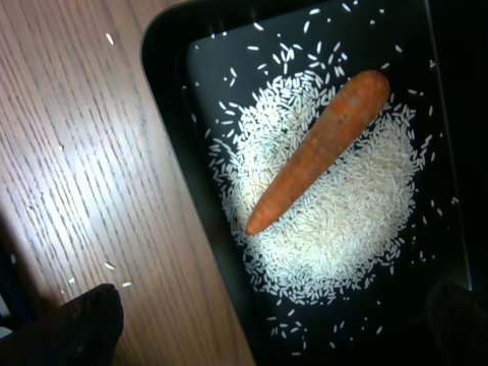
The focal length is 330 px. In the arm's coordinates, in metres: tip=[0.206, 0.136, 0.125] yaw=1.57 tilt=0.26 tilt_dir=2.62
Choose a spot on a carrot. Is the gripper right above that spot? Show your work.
Carrot: at (353, 110)
Where the gripper would land: (245, 188)
Gap right in the image: about 0.062 m
Gap up in the image: about 0.053 m
Image right, in the arm's axes = (cos(yaw), sin(yaw)) = (cos(1.57), sin(1.57)) = (0.001, 1.000)
Image up, in the arm's axes = (-sin(yaw), cos(yaw)) = (-1.000, 0.001)
Move = gap right * image right + gap up * image up = 0.062 * (0.001, 1.000) + 0.053 * (-1.000, 0.001) = (-0.053, 0.062) m
Target = tip + move = (0.206, 0.136) + (-0.053, 0.062) = (0.153, 0.198) m
Distance to move = sqrt((-0.053)^2 + 0.062^2) = 0.082 m
Lined up (within 0.02 m)? 0.082 >= 0.02, so no
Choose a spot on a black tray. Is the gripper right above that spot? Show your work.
Black tray: at (440, 29)
Where the gripper would land: (245, 188)
Gap right in the image: about 0.126 m
Gap up in the image: about 0.104 m
Image right, in the arm's axes = (cos(yaw), sin(yaw)) = (cos(1.57), sin(1.57)) = (0.001, 1.000)
Image up, in the arm's axes = (-sin(yaw), cos(yaw)) = (-1.000, 0.001)
Move = gap right * image right + gap up * image up = 0.126 * (0.001, 1.000) + 0.104 * (-1.000, 0.001) = (-0.104, 0.126) m
Target = tip + move = (0.206, 0.136) + (-0.104, 0.126) = (0.102, 0.262) m
Distance to move = sqrt((-0.104)^2 + 0.126^2) = 0.163 m
Lined up (within 0.02 m)? 0.163 >= 0.02, so no
